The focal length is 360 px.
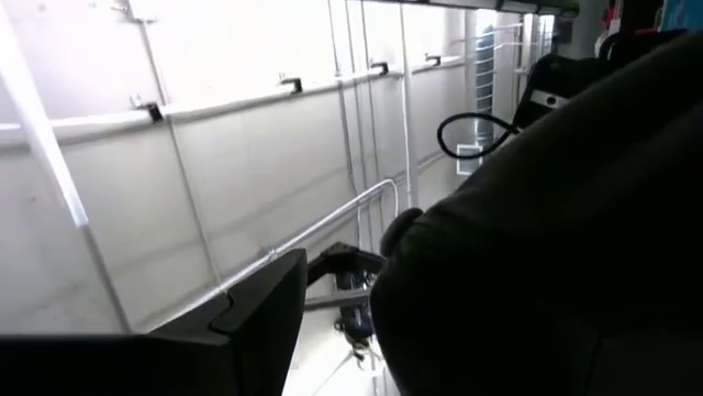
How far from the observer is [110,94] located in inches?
61.37

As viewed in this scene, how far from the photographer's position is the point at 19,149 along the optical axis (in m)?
1.377

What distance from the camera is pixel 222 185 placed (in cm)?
203.0

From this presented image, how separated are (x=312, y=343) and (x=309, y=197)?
1.259m

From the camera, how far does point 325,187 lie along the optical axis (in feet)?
8.901

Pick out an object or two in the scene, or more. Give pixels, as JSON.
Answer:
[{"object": "hat", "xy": [549, 220]}]

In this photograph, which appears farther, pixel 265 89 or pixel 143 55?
pixel 265 89

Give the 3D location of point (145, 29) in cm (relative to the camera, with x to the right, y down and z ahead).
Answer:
(-95.5, -79.0, 161.3)

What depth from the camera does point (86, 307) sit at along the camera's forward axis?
5.304ft

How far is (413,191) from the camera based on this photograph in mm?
3462

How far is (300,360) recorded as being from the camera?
286.4 centimetres

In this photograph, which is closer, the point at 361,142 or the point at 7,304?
the point at 7,304

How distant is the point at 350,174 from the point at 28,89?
80.17 inches

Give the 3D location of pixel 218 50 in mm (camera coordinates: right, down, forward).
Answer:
(-722, -806, 1882)

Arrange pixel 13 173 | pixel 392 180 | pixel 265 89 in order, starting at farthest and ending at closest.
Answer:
pixel 392 180 → pixel 265 89 → pixel 13 173

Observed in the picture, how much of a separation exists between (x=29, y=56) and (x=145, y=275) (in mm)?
1043

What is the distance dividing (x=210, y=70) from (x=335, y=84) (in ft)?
3.172

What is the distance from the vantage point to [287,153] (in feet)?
7.749
